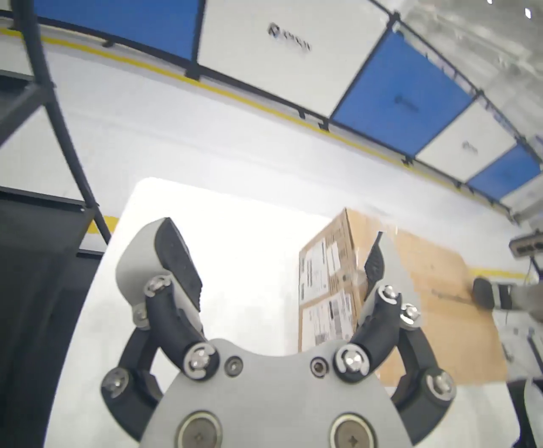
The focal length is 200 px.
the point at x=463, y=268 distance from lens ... 38 cm
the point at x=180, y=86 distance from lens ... 173 cm
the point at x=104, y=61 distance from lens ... 151 cm
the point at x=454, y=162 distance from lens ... 306 cm
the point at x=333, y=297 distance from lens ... 30 cm
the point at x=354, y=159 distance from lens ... 237 cm
